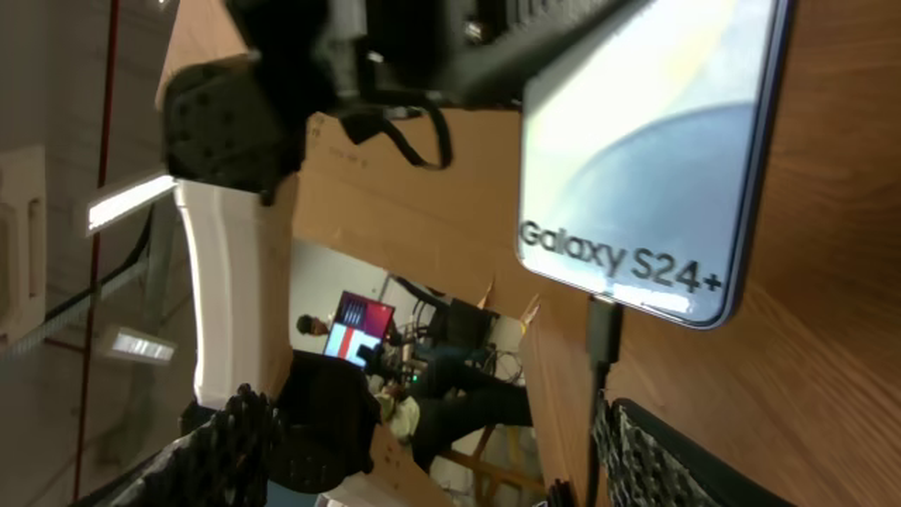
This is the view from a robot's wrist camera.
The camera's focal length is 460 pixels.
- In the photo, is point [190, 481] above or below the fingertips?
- Below.
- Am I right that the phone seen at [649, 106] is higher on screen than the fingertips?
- Yes.
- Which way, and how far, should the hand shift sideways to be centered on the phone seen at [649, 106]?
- Right: 2.1 in.
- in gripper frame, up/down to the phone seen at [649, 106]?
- Up: 2.2 in.
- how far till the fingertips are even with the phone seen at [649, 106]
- 2.0 in.
